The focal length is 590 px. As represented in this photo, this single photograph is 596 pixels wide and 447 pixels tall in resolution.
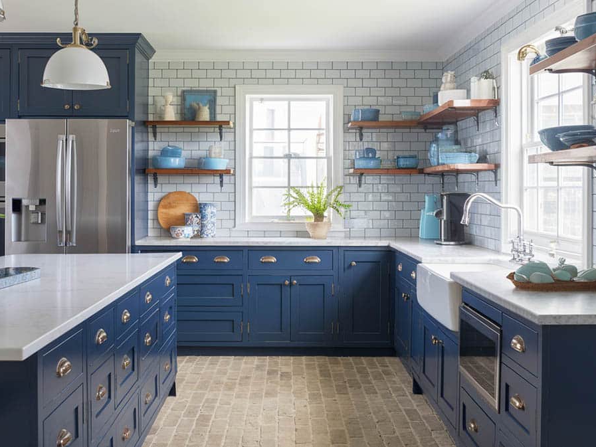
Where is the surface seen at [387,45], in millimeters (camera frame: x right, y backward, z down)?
(797, -5324, -1585)

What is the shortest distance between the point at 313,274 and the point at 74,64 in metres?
2.76

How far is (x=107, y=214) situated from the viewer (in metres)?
4.85

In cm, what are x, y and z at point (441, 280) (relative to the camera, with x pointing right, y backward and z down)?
(75, -313, 30)

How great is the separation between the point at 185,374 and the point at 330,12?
291cm

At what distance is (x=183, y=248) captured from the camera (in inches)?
197

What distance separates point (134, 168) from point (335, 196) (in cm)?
183

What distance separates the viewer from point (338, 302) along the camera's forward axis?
16.5ft

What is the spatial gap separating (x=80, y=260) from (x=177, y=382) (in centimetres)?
131

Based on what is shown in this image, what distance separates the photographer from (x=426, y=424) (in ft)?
11.6

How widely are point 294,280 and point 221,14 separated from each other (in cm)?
218

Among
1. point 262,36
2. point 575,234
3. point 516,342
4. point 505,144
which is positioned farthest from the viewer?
point 262,36

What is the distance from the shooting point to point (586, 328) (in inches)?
79.0

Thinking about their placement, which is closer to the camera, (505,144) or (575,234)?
(575,234)

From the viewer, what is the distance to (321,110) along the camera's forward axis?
18.6 feet

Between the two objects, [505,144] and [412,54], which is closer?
[505,144]

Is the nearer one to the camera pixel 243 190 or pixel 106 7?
pixel 106 7

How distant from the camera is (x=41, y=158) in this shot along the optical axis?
15.8 feet

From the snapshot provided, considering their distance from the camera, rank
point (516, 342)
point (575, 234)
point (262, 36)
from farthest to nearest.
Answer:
point (262, 36)
point (575, 234)
point (516, 342)

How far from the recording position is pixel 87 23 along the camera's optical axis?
4.59 metres

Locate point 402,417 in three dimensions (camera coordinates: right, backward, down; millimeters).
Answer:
(637, -3658, 1186)

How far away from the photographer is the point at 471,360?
2731mm

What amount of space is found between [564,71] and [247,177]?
326cm
